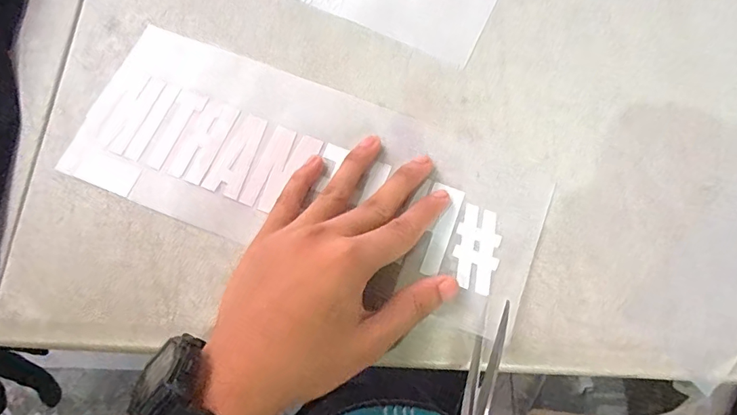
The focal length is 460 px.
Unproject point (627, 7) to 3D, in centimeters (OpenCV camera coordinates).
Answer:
(18.9, -14.6, 34.1)

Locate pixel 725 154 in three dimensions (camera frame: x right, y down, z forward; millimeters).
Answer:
(228, -34, 304)

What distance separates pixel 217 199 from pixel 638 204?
264 millimetres

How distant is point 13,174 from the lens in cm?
29.2

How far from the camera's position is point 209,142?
303 mm

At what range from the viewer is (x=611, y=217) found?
29.0 cm

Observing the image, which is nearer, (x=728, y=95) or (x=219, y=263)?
(x=219, y=263)

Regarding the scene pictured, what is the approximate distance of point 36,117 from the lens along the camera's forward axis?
30.8 centimetres

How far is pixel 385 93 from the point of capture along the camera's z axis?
318 millimetres

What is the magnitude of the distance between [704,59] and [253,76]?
1.033 feet

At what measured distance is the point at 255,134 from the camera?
1.004 ft

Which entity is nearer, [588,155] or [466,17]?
[588,155]

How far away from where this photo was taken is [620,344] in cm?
26.7

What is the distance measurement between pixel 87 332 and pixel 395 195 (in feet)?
0.655

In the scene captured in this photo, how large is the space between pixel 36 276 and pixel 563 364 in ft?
1.042

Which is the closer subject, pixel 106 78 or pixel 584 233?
pixel 584 233

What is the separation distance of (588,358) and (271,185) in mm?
212

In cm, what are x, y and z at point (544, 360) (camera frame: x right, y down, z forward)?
(9.9, 8.6, 26.7)

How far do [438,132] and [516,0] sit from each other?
0.411ft

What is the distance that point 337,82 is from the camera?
0.319m

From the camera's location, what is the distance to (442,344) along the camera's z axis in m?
0.269
